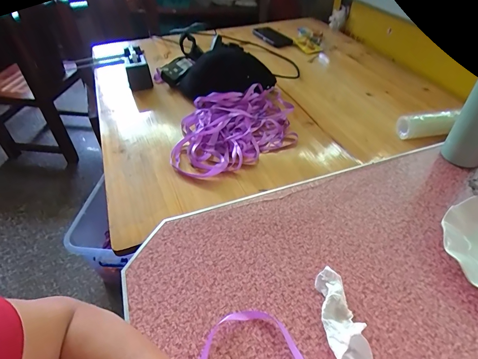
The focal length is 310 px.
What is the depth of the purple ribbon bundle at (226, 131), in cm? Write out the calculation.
Endpoints: (170, 155), (289, 123)
Physical span ≈ 25.7 cm
Span in pixels = √((289 - 170)² + (155 - 123)²) = 123 px
Depth = focal length × physical span / span in pixels = 310 × 25.7 / 123 = 64.8 cm
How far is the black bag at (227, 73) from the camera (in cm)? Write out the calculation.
Endpoints: (178, 89), (273, 74)
Physical span ≈ 22.6 cm
Span in pixels = √((273 - 178)² + (89 - 74)²) = 96 px
Depth = focal length × physical span / span in pixels = 310 × 22.6 / 96 = 73.0 cm
